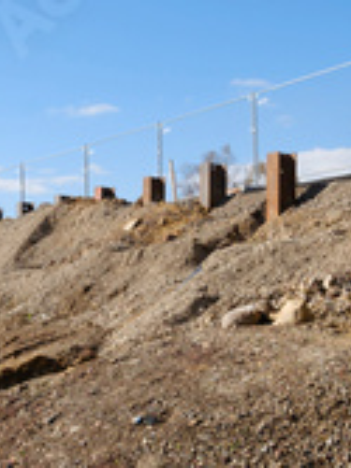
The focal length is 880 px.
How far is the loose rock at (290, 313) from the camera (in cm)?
807.8
